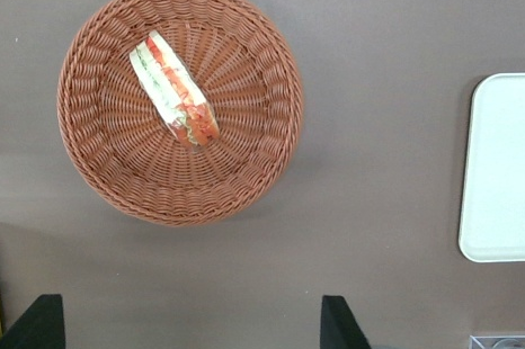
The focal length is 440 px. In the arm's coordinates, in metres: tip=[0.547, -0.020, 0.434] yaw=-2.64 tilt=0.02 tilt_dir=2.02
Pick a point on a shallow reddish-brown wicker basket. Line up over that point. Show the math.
Shallow reddish-brown wicker basket: at (124, 150)
Where the gripper would land: (217, 143)
Offset right in the picture ≈ -0.122 m
Offset up in the picture ≈ -0.006 m
Picture right, in the arm's axes = (cos(yaw), sin(yaw)) = (cos(-2.64), sin(-2.64)) = (-0.877, -0.481)
Picture up, in the arm's axes = (-sin(yaw), cos(yaw)) = (0.481, -0.877)
Move = offset right * picture right + offset up * picture up = -0.122 * (-0.877, -0.481) + (-0.006) * (0.481, -0.877) = (0.104, 0.064) m
New position = tip + move = (0.547, -0.020) + (0.104, 0.064) = (0.651, 0.044) m
Distance to move = sqrt(0.104^2 + 0.064^2) = 0.122 m
Lined up before the move (within 0.02 m)? 0.122 >= 0.02, so no
